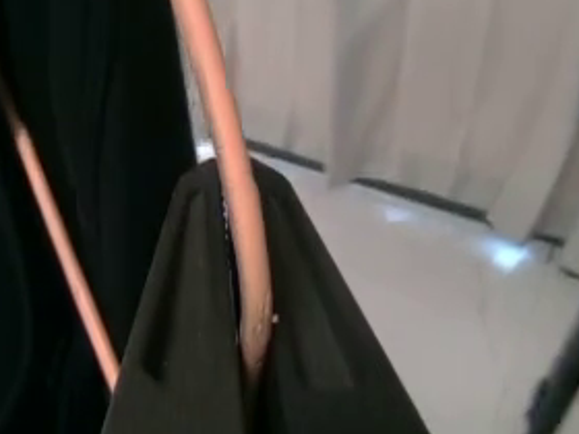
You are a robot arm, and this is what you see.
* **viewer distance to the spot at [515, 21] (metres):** 1.32
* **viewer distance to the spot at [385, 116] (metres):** 1.59
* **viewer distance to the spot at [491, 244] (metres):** 1.57
